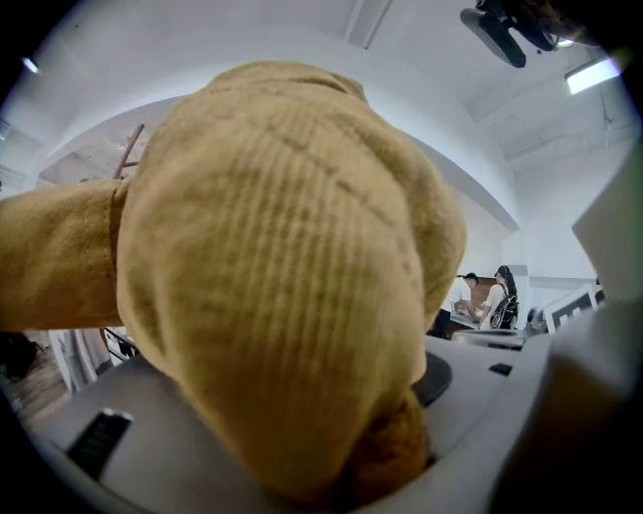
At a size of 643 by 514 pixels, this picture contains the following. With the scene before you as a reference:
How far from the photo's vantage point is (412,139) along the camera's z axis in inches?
29.80
